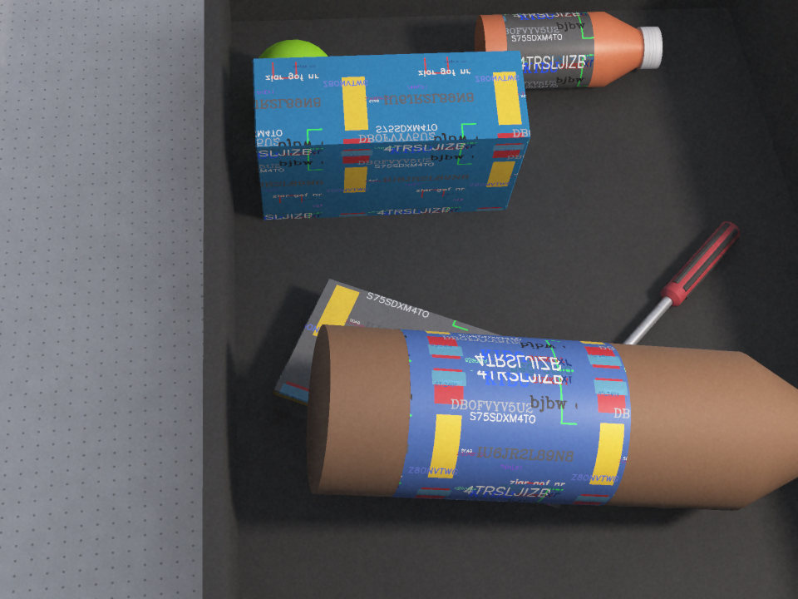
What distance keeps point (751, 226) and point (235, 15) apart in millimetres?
403

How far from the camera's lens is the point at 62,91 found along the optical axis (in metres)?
0.89

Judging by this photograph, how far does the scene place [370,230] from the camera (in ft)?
2.73

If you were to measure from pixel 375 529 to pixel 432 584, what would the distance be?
0.149 feet

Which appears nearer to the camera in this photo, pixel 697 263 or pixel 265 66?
pixel 265 66

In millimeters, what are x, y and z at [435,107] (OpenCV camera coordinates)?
(22, -115, 750)

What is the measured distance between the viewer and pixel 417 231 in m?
0.83

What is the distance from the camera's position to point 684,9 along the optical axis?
3.154 feet

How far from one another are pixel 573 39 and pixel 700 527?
34.9cm

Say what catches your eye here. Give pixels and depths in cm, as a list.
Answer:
- screwdriver (690, 275): 80.2 cm
- box (388, 133): 74.2 cm

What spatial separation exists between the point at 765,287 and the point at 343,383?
34.0 cm

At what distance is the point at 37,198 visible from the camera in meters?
0.84

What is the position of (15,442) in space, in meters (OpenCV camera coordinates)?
(-0.226, 0.084, 0.736)

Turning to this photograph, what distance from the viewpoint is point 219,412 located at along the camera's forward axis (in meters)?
0.62

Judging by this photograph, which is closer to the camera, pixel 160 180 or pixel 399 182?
pixel 399 182

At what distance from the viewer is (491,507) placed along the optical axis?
0.72 metres

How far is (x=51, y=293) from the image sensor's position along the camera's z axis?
0.80 meters

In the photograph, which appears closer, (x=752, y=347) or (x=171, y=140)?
(x=752, y=347)
